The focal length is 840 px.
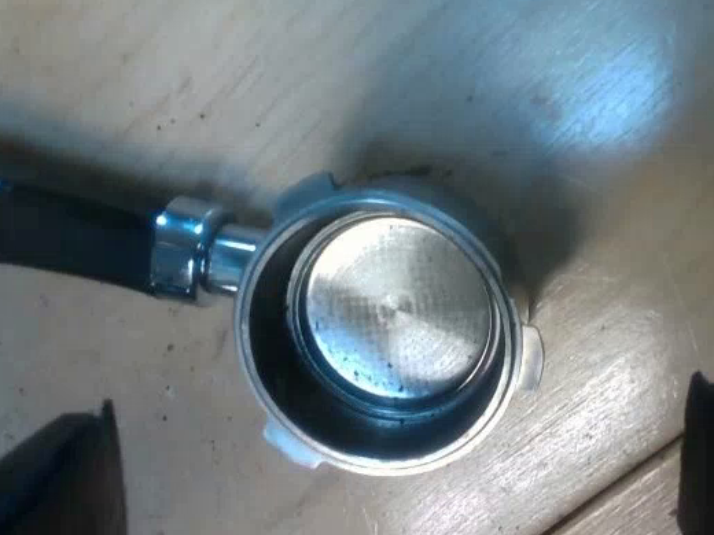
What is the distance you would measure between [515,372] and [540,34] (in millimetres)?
73

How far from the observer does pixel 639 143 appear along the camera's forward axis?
0.178 meters

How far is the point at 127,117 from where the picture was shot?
22.1cm

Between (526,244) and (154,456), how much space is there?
12.8 cm

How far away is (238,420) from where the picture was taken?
233 millimetres

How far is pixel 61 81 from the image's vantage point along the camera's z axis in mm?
226

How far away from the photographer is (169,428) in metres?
0.243

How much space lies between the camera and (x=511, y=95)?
0.606 ft

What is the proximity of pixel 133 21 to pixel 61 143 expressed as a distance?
1.60 inches

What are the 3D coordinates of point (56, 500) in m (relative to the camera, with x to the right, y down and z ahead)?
(-0.033, 0.025, 0.092)

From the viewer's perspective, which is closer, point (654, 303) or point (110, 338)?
point (654, 303)

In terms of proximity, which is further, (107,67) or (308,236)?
(107,67)

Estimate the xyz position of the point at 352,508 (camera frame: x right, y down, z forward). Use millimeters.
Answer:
(-1, 66, 227)

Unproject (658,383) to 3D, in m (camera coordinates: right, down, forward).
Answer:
(0.068, 0.026, 0.188)

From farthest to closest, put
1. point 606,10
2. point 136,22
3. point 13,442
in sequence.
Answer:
1. point 13,442
2. point 136,22
3. point 606,10

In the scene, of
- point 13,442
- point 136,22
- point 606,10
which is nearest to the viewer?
point 606,10

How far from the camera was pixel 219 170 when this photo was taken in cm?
21.5

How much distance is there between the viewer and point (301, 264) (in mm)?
181

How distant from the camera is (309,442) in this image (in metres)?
0.175

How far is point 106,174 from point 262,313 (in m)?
0.077

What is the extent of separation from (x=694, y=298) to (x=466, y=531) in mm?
84

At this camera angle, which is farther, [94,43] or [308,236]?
[94,43]
